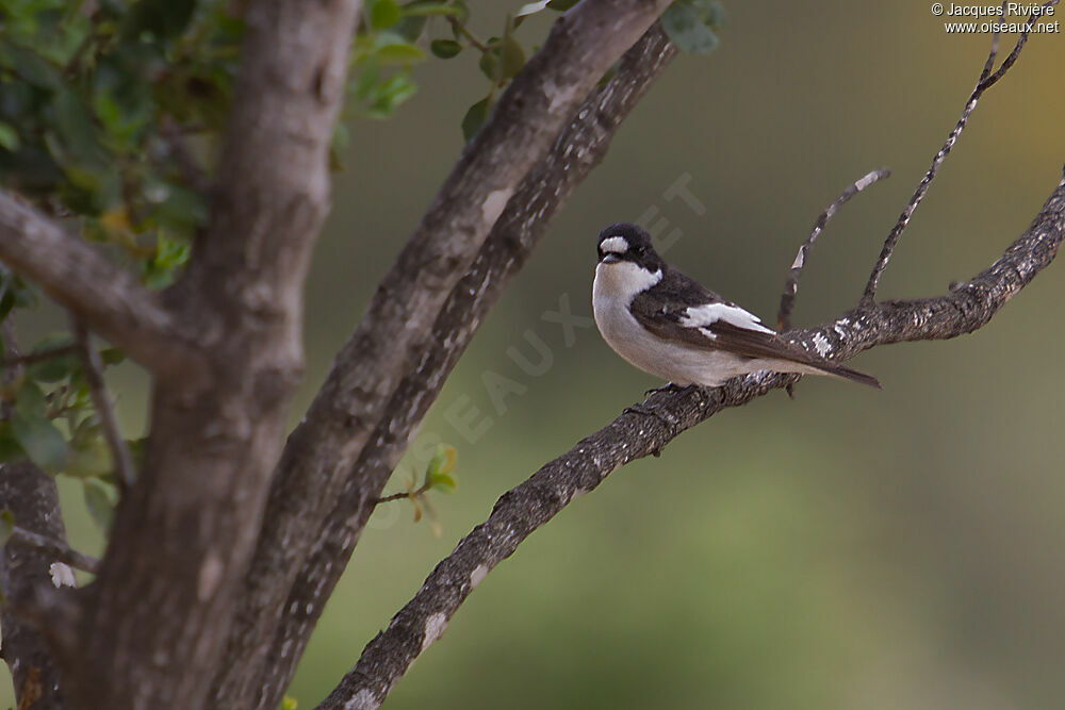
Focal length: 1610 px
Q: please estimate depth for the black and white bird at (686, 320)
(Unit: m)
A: 0.736
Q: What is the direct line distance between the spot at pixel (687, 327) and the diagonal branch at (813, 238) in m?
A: 0.080
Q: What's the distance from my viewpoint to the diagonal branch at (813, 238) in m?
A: 0.676
